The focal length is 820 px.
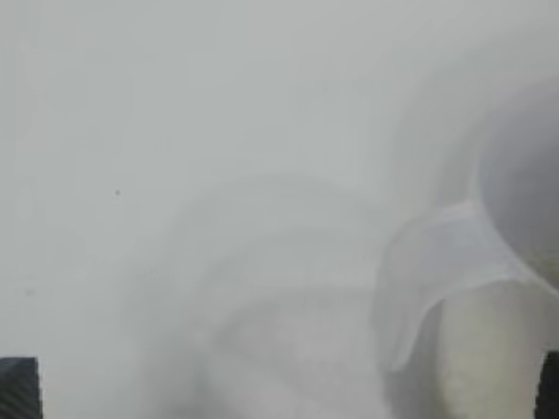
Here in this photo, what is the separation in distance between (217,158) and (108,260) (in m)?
0.055

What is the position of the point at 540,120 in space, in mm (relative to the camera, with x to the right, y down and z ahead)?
(94, -32, 292)

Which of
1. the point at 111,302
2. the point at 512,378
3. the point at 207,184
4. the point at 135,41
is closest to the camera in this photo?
the point at 512,378

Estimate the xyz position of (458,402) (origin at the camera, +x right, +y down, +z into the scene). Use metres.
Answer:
(0.045, 0.048, 0.203)

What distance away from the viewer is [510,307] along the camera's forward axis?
0.720 ft

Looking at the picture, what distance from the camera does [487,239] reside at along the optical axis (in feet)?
0.800

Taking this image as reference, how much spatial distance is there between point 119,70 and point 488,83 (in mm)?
141

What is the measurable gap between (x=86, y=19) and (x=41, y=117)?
0.062 m

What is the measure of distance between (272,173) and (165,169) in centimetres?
3.6

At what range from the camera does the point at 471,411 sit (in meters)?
0.200

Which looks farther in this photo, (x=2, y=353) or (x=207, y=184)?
(x=207, y=184)

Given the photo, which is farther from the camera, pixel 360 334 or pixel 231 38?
pixel 231 38

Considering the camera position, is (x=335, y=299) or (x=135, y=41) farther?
(x=135, y=41)

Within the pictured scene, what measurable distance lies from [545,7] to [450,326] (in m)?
0.184

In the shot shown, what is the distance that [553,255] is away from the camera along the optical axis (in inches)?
9.68

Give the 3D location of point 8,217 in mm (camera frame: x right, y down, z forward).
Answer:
(-85, 3, 259)

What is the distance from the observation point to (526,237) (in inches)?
9.87

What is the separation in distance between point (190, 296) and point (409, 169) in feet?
0.291

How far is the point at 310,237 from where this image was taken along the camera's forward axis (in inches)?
10.03

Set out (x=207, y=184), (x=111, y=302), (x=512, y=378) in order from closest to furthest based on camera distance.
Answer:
(x=512, y=378) < (x=111, y=302) < (x=207, y=184)

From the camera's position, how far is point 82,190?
268 millimetres

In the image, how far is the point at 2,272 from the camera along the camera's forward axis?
0.800 feet

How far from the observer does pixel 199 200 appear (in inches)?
10.48
